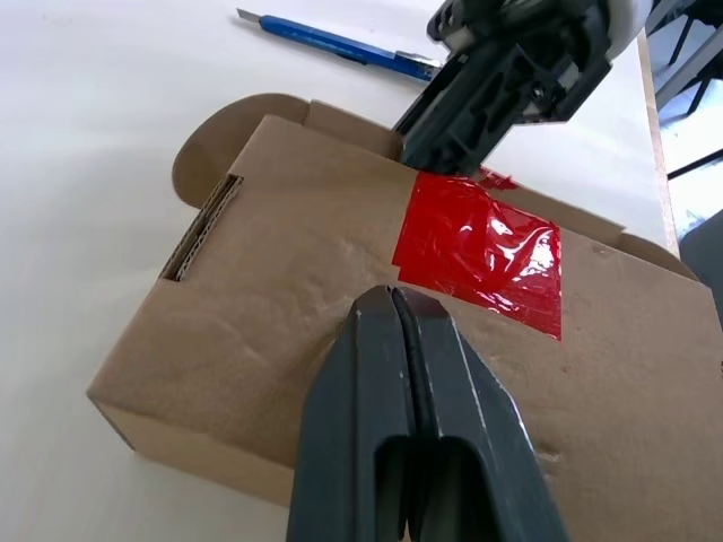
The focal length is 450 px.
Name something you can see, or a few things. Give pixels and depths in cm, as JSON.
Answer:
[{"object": "blue cutter", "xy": [339, 45], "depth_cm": 26.5}, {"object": "red tape", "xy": [479, 250], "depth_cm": 12.3}]

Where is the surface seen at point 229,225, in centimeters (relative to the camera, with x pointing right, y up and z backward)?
(-3.2, 1.2, -11.0)

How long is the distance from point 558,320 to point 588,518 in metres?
0.046

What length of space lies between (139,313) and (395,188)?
7.4 centimetres

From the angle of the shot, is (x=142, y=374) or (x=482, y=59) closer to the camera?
(x=142, y=374)

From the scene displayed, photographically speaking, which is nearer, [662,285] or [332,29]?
[662,285]

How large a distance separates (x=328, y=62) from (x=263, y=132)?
156 millimetres

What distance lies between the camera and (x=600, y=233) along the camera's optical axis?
14.7 cm

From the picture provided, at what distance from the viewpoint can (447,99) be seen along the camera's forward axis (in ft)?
0.469

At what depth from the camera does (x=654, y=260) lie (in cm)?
15.3

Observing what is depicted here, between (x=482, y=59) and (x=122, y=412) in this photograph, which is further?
(x=482, y=59)

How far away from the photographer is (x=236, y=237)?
0.354 feet

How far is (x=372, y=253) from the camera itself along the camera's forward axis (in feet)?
0.369

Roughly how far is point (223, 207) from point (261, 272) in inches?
0.90

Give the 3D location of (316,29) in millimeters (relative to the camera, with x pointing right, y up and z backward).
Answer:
(-26, 146, -266)

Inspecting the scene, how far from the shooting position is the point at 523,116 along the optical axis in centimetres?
15.6

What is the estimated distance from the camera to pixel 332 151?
0.130m

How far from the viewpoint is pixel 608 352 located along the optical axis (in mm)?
113
